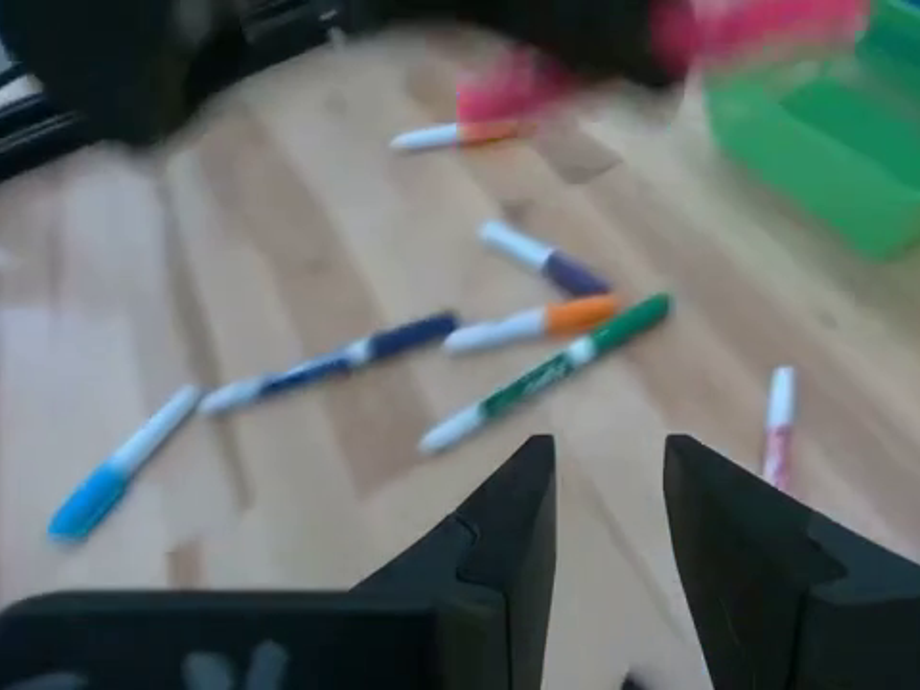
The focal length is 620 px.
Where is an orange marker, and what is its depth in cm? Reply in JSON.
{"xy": [572, 317], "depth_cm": 30.7}
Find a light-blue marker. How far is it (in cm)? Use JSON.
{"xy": [81, 514], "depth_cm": 28.6}
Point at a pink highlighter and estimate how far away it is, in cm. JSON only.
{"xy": [698, 37], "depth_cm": 14.0}
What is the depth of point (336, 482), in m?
0.29
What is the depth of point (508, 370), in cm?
30.7
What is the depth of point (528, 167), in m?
0.39
